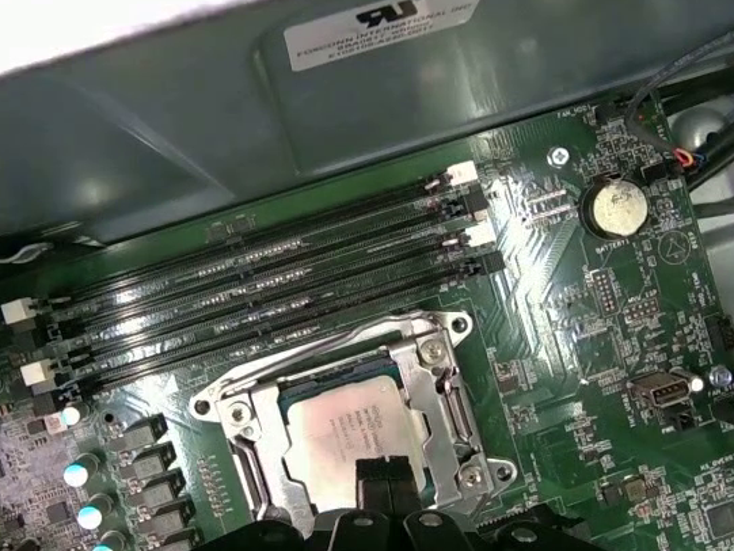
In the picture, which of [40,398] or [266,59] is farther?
[40,398]

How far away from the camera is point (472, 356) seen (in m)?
0.19

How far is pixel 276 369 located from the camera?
0.18m

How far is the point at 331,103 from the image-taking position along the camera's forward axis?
4.30 inches

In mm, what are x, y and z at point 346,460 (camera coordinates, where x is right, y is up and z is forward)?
(-7, -63, 182)

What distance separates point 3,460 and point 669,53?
25.6 centimetres

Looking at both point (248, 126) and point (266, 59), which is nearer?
point (266, 59)

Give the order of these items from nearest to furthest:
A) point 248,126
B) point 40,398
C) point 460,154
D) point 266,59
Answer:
point 266,59 → point 248,126 → point 40,398 → point 460,154

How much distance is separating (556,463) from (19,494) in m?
0.19

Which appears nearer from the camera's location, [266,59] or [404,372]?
[266,59]

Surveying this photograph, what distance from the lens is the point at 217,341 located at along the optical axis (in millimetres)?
185

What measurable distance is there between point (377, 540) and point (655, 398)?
0.431ft

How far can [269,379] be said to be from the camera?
0.605 feet

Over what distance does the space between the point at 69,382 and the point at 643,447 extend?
20.2 centimetres

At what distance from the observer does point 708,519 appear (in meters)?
0.20

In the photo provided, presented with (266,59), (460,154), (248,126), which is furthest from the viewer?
(460,154)

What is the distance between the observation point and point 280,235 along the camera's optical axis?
0.609 ft

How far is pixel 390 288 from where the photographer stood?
0.19 m

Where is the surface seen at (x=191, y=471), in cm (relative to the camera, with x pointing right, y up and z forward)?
(-6.1, -6.8, 18.6)

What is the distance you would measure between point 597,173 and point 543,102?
3.4cm

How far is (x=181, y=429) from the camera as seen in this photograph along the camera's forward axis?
185 mm

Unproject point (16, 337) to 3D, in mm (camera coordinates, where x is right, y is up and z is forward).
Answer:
(-109, -19, 164)

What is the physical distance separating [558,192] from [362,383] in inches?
3.83
